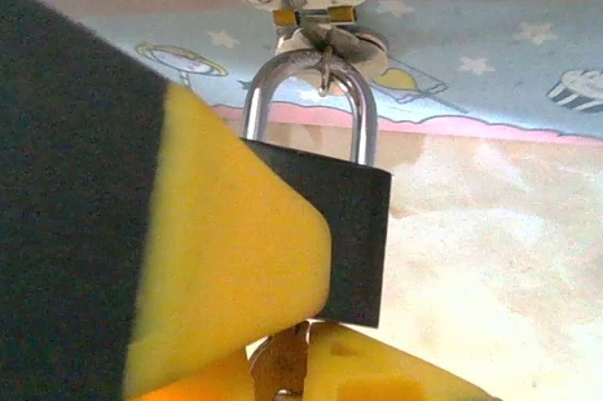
With y pointing up, when moving the mouse from the brass key near (x=278, y=368) to the padlock near (x=356, y=232), is the vertical offset negative or positive?
=> positive
If a waterline drawn on the image rose steadily from its bottom edge, which of the brass key near (x=278, y=368) or the padlock near (x=356, y=232) would it reach first?
=> the brass key
